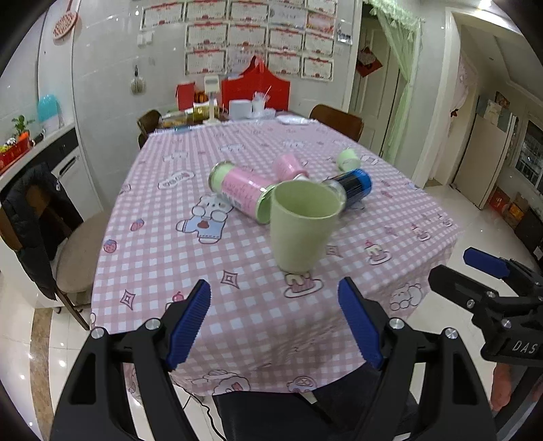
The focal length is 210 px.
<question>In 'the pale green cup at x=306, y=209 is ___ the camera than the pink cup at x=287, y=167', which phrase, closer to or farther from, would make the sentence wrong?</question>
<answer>Farther from</answer>
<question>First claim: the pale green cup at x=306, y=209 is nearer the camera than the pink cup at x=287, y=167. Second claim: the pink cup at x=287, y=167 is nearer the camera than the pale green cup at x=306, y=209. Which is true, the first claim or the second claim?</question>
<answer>The first claim</answer>
